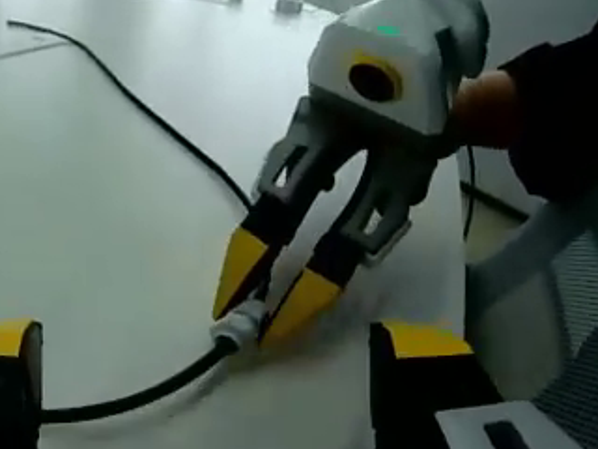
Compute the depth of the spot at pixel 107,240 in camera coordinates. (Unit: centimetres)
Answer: 22.6 centimetres
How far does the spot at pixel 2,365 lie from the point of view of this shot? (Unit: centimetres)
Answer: 7.0 centimetres
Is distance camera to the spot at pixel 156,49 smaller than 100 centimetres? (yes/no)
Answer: yes
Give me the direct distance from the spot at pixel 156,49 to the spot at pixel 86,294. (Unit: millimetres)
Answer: 479 millimetres
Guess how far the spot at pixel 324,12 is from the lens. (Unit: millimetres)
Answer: 1627 millimetres
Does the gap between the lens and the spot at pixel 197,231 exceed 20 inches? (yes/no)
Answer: no
